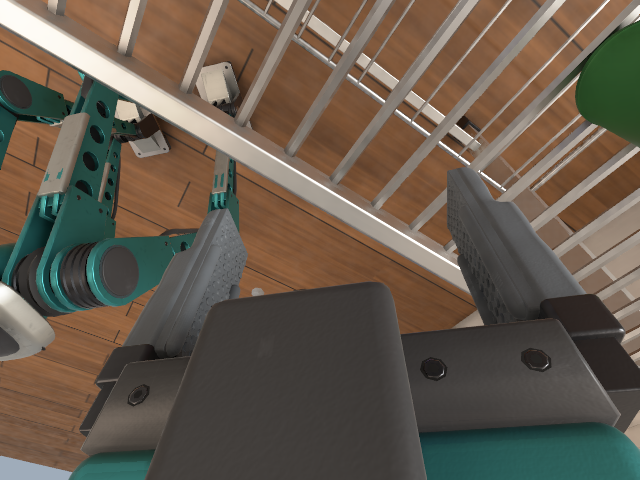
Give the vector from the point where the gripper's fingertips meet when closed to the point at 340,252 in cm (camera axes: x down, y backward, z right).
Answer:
(5.9, -120.2, 7.2)

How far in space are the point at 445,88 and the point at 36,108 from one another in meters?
0.965

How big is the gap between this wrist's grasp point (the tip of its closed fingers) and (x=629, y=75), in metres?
0.147

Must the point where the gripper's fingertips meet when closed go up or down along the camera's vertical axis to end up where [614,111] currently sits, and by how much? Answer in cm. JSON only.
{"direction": "up", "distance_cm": 5.1}

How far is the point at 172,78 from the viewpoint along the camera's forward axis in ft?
3.262

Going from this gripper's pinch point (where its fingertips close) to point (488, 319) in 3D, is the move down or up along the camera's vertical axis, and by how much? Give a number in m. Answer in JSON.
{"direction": "down", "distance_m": 0.036}

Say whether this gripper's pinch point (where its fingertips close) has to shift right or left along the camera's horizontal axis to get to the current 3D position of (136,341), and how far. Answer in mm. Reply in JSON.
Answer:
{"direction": "left", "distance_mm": 61}

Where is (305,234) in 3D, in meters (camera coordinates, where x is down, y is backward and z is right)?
(-0.021, -1.312, -0.054)

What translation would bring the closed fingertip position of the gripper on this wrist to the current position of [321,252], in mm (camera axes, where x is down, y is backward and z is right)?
(60, -1205, -2)

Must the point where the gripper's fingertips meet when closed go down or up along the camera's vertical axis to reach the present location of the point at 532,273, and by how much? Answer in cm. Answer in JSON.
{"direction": "down", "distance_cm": 1.9}

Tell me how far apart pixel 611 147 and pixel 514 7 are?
0.549m

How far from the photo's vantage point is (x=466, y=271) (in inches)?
5.00

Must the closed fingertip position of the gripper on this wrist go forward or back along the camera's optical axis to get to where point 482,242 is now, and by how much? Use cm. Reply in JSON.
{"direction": "back", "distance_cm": 5.3}

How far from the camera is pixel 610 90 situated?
0.168m

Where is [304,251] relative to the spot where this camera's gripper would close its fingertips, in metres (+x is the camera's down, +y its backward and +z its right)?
(0.056, -1.204, -0.069)

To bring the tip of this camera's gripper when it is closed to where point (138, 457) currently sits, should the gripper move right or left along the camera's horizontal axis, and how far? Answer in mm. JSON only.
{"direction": "left", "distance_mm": 41}

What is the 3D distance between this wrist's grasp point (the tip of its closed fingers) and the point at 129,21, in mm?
149

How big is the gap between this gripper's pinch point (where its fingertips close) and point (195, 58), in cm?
12.0

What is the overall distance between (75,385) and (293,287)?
60.41 inches

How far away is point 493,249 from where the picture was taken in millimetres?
101
